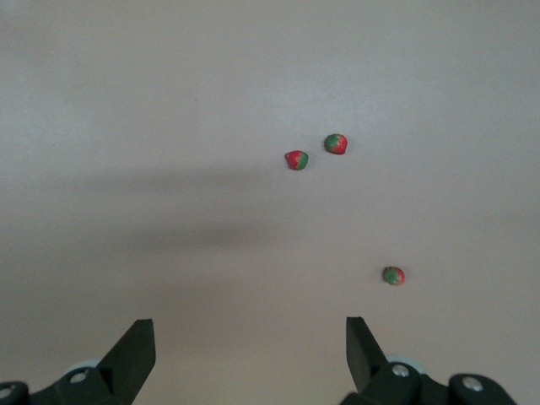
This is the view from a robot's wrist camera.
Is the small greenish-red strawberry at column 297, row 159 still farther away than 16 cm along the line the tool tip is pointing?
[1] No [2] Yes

2

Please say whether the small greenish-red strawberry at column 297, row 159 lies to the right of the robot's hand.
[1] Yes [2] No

1

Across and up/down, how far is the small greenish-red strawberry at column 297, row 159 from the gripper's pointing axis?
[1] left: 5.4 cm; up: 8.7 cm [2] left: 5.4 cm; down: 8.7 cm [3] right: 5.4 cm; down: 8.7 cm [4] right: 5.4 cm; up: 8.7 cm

4

